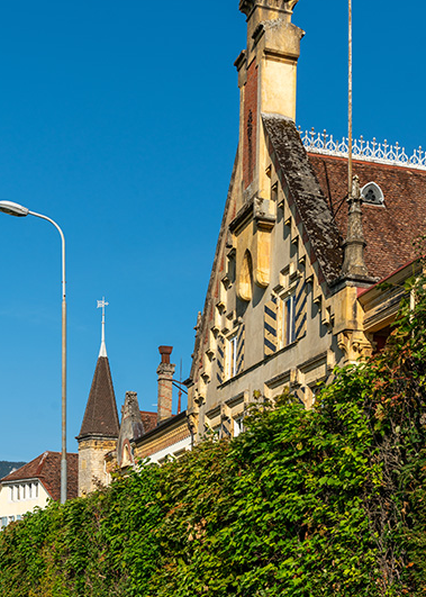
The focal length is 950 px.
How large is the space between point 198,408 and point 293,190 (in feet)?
28.1

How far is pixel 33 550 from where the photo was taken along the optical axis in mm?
25401

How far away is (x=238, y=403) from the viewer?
25.3 metres

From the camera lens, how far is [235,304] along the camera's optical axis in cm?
2612

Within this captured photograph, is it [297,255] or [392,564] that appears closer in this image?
[392,564]

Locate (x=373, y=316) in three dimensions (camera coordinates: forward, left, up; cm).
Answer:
(1890, -321, -36)

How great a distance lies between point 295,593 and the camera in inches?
452

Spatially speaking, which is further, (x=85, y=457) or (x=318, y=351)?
(x=85, y=457)

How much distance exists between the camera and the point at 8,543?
92.7 feet

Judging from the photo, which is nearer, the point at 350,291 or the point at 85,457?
the point at 350,291

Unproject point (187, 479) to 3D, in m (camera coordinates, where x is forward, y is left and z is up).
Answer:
(15.76, 0.43, -3.00)

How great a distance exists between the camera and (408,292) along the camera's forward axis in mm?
10564

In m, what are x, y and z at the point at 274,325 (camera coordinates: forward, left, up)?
(23.19, -1.51, -0.66)

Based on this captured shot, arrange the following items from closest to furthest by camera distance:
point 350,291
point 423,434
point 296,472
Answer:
point 423,434 → point 296,472 → point 350,291

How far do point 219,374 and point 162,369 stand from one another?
18288 mm

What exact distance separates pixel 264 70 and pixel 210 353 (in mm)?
8159

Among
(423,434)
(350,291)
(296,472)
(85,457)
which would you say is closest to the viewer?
(423,434)

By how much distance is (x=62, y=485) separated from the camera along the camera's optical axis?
939 inches

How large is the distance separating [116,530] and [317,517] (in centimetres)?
836

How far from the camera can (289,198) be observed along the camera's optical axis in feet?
75.1

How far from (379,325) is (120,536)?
21.4ft

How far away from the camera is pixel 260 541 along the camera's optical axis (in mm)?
12462

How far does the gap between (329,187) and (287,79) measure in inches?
125
